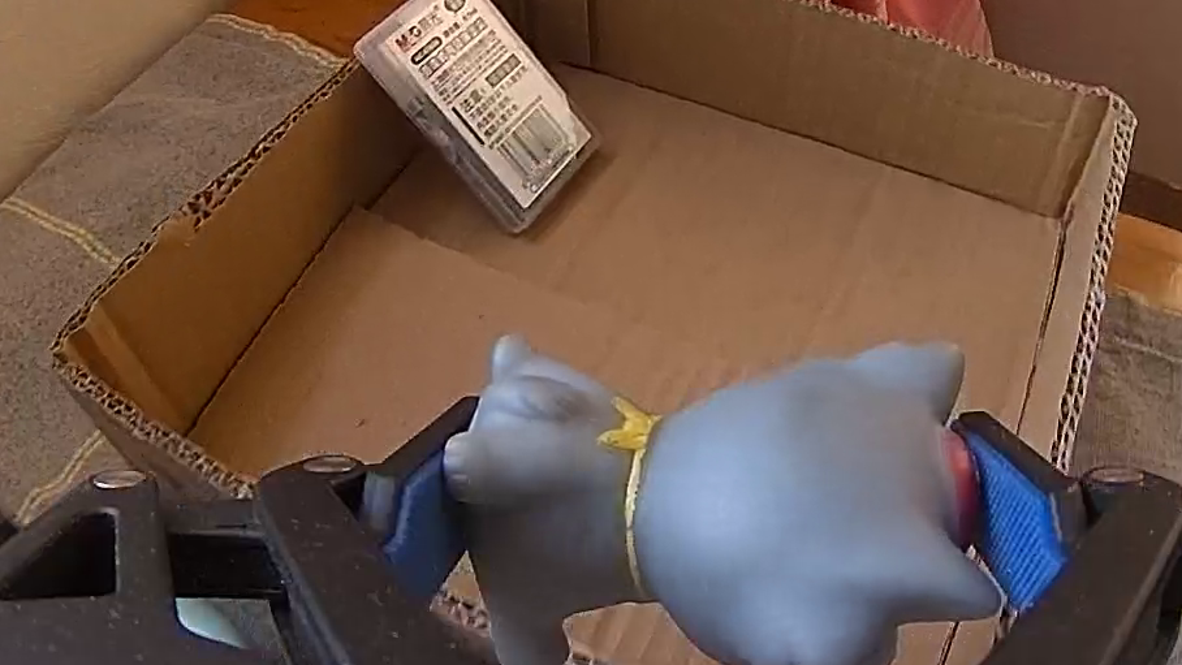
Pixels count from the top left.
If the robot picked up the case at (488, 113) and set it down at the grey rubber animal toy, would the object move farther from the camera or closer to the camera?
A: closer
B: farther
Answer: A: closer
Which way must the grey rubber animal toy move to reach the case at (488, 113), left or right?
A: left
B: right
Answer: A: left
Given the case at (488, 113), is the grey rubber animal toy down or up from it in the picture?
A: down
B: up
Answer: A: down
